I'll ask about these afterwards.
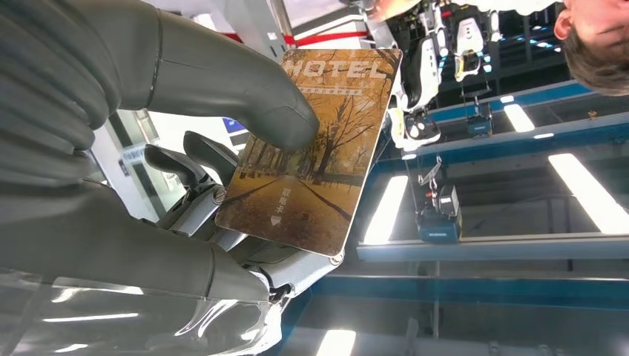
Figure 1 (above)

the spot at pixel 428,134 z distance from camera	6.9ft
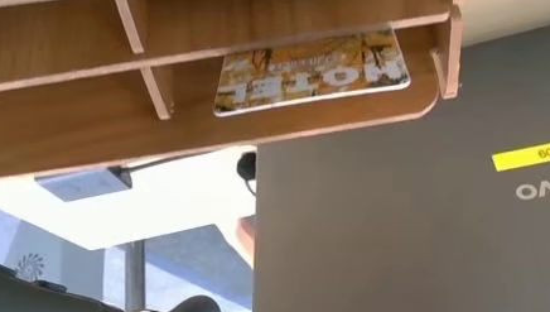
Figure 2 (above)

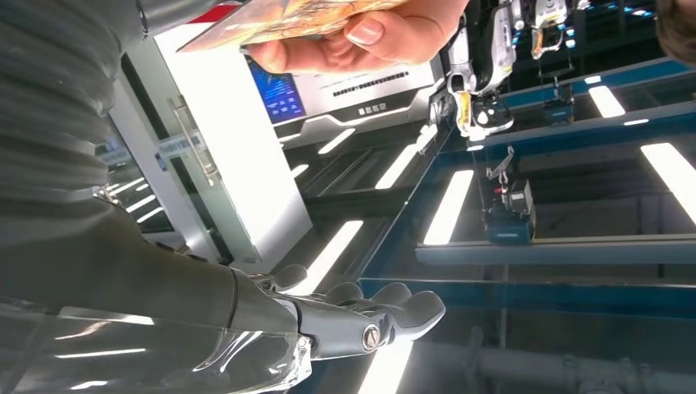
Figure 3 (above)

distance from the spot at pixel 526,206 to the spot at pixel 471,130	1.7ft
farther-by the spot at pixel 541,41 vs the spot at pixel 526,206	4.4ft
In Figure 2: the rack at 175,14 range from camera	0.6ft
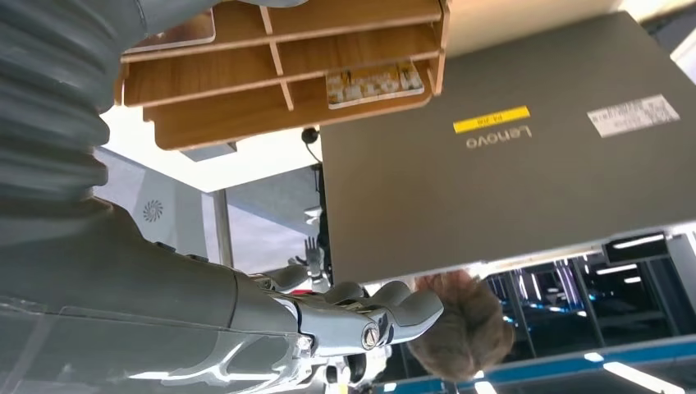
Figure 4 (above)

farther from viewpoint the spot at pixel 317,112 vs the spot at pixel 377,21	the spot at pixel 317,112
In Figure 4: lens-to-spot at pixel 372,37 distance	0.7ft
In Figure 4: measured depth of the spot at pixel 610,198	0.9ft
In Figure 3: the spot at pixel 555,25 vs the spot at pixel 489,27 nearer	the spot at pixel 489,27
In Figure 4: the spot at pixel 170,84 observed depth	0.7ft
